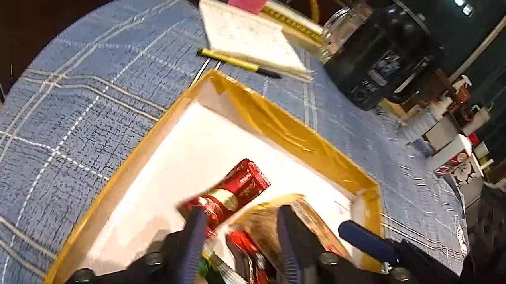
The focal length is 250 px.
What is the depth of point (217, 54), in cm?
30.8
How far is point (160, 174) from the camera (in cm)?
18.2
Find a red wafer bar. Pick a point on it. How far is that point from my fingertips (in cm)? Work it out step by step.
Where the fingertips would meet: pixel (240, 212), depth: about 13.1 cm
Red wafer bar: pixel (245, 181), depth: about 19.9 cm
Ahead = object depth - fingertip depth = 19.9 - 13.1 = 6.8 cm
Right of the fingertips: about 0.4 cm
Down from the fingertips: about -0.8 cm
Straight-line distance = sqrt(ahead^2 + right^2 + down^2) = sqrt(6.8^2 + 0.4^2 + (-0.8)^2) = 6.9 cm
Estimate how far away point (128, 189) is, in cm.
16.2
